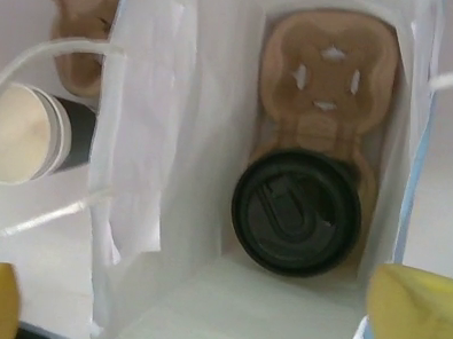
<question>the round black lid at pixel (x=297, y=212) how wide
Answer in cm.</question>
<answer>Around 8.7 centimetres, I'd say.</answer>
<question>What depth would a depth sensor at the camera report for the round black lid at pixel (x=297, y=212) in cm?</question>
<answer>30.1 centimetres, roughly.</answer>
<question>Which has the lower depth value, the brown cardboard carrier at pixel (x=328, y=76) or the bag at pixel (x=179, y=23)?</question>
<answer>The bag, it seems.</answer>
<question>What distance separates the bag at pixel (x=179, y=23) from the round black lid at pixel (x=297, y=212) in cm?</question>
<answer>Approximately 14.9 centimetres.</answer>
